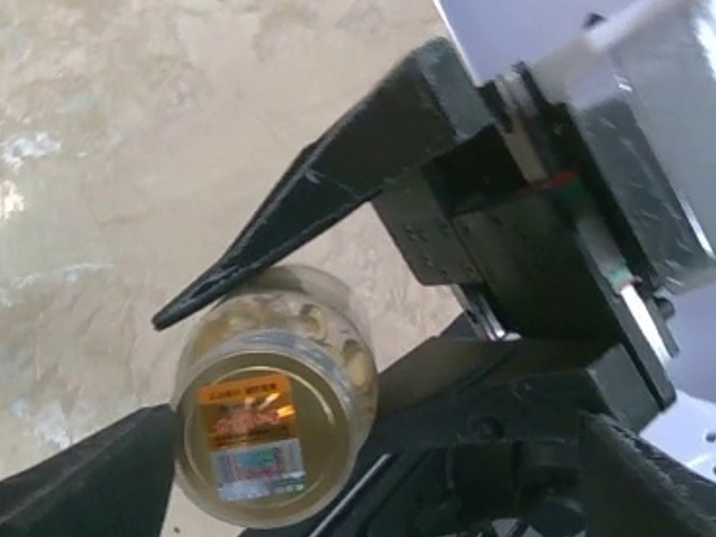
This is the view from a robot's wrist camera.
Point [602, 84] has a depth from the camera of 0.11m.
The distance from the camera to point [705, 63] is 0.11m.
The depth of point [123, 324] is 0.40m.
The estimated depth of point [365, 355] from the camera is 0.20m.
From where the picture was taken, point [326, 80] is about 0.53m away.
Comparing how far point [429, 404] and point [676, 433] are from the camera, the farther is point [676, 433].
